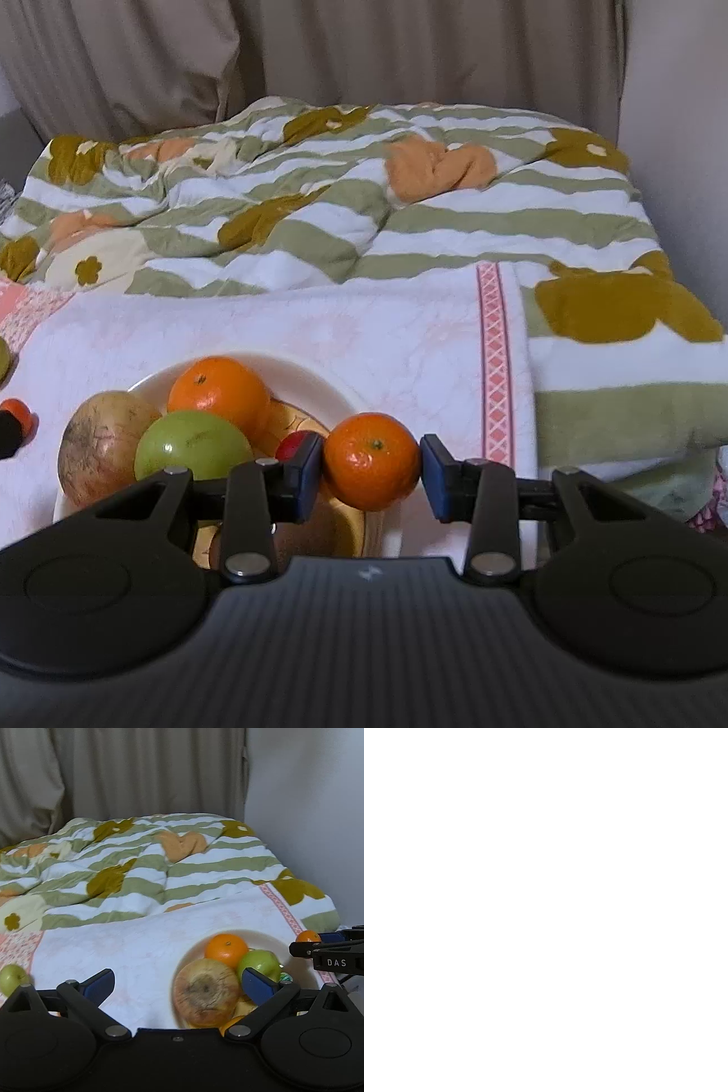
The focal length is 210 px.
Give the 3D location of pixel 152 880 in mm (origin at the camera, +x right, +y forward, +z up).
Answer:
(-95, 676, 97)

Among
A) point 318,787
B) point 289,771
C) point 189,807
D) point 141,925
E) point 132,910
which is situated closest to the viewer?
point 141,925

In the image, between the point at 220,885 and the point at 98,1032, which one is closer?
the point at 98,1032

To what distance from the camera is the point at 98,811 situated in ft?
3.88

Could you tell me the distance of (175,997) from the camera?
20.7 cm

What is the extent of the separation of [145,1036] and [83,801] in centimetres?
139.2

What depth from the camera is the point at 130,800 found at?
120.3 centimetres

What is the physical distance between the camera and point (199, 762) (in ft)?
3.62

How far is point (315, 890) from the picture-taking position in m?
0.54

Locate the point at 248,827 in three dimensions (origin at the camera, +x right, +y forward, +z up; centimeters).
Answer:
(37.3, 108.1, 46.8)

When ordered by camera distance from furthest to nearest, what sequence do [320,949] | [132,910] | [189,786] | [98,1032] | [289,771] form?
1. [189,786]
2. [289,771]
3. [132,910]
4. [320,949]
5. [98,1032]

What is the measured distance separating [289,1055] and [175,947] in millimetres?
271

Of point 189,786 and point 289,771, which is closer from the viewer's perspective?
point 289,771

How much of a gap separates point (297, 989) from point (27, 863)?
107.1 cm

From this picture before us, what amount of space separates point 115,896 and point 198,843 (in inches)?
17.53

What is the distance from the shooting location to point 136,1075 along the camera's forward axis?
1.58 inches

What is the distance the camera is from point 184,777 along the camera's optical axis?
1152mm

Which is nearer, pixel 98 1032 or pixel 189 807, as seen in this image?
pixel 98 1032

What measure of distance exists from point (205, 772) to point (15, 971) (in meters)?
1.43

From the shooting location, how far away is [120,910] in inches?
22.56

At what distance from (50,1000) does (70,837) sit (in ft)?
3.62

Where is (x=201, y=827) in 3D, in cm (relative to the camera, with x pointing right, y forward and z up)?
(9.9, 99.9, 41.9)

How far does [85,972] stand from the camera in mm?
277
